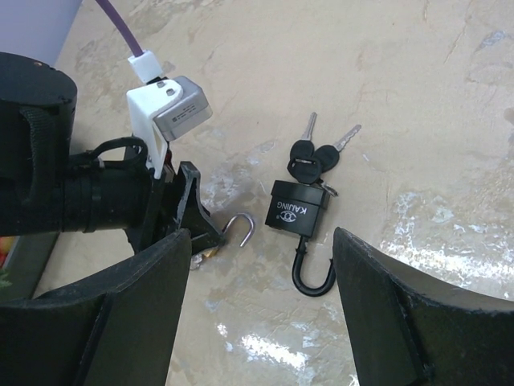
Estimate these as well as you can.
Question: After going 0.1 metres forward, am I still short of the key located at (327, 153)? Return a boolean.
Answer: true

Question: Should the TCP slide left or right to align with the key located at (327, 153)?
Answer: right

